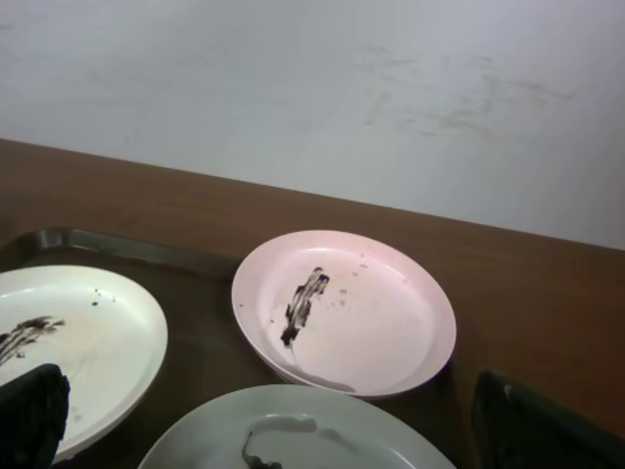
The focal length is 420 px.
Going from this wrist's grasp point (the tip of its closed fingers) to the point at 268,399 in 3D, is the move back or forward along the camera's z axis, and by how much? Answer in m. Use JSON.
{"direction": "forward", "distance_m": 0.180}

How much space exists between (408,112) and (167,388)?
45.4 cm

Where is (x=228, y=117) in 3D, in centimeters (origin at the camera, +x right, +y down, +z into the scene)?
(-12.1, -16.7, 59.5)

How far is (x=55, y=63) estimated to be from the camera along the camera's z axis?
22.77 inches

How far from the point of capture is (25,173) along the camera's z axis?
0.549 metres

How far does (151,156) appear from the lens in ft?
2.077

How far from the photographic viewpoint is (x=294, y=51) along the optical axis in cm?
54.9

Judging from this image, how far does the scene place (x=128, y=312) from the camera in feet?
1.106

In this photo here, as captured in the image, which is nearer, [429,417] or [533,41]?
[429,417]

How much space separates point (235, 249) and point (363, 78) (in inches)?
11.09

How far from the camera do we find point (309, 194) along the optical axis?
0.637m

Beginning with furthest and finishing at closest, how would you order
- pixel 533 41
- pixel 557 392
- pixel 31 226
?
pixel 533 41 > pixel 31 226 > pixel 557 392

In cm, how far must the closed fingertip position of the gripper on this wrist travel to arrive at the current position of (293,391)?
19.9

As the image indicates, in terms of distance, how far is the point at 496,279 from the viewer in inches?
19.94

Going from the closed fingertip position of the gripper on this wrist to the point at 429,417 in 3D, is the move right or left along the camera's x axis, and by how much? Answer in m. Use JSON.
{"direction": "right", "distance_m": 0.092}

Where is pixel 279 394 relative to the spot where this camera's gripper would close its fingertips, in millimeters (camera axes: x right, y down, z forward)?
(-12, 71, 183)

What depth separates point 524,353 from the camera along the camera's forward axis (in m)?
0.396

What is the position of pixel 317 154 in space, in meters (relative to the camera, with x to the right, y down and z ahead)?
(0.005, -0.115, 0.610)

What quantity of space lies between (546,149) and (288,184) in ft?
1.134

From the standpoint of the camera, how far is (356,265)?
16.79 inches

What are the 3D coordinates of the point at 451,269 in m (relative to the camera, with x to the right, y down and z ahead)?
(0.159, 0.040, 0.511)

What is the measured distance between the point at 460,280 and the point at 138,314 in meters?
0.344

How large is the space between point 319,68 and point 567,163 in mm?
347

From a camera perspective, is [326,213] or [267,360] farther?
[326,213]

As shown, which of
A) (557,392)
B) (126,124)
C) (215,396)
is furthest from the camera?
(126,124)

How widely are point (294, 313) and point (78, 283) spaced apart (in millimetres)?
189

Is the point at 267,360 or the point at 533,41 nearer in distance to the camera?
the point at 267,360
